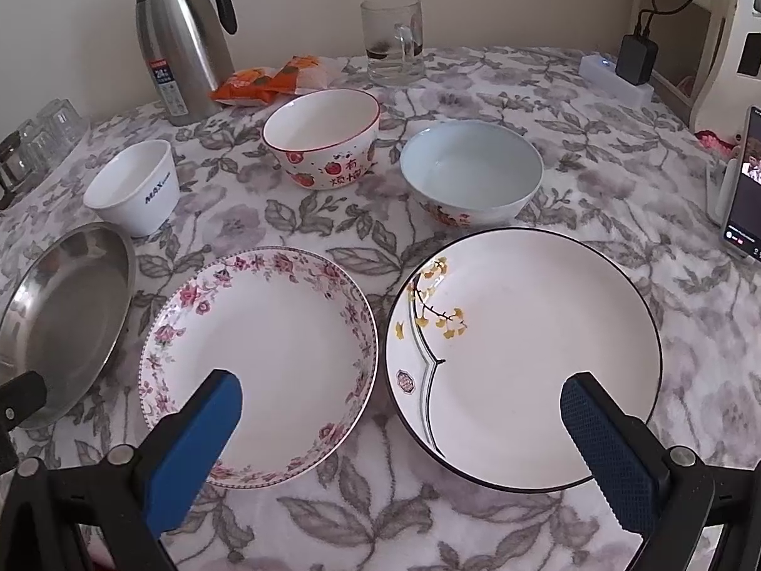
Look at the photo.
<question>How do the flowered plate at (x=278, y=317) and the white bowl at (x=472, y=173) compare, which is closer to the camera?</question>
<answer>The flowered plate</answer>
<question>What does the white bowl at (x=472, y=173) measure across (centimetres)? No need to be exact. Don't use digits.</question>
<answer>Eleven centimetres</answer>
